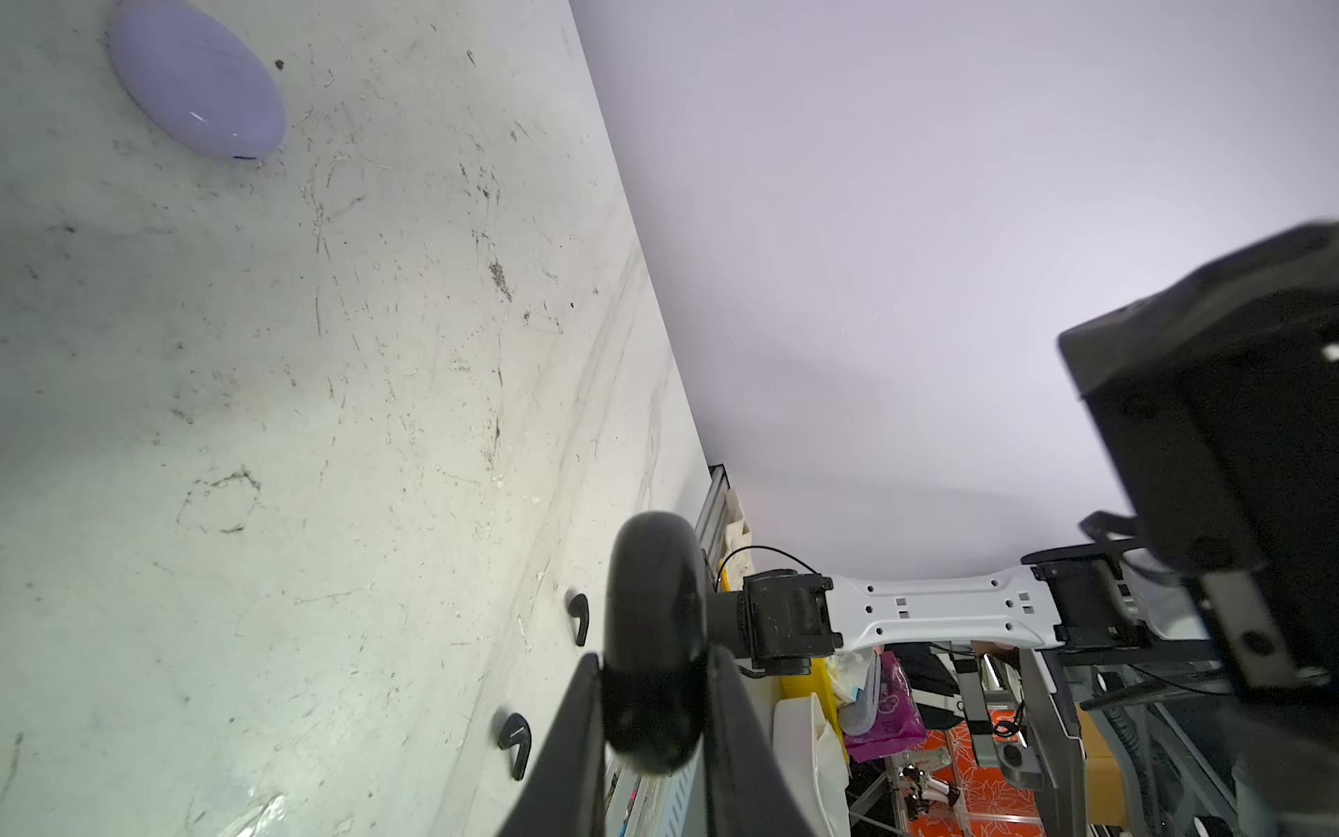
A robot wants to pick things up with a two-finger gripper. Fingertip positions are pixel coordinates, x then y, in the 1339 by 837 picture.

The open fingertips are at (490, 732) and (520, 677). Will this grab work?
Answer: No

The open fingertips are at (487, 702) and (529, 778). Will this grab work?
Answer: No

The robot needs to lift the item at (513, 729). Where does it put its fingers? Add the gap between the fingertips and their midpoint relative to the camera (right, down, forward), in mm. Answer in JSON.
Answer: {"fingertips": [[487, 783], [529, 696]], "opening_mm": 45, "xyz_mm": [-80, 166, 258]}

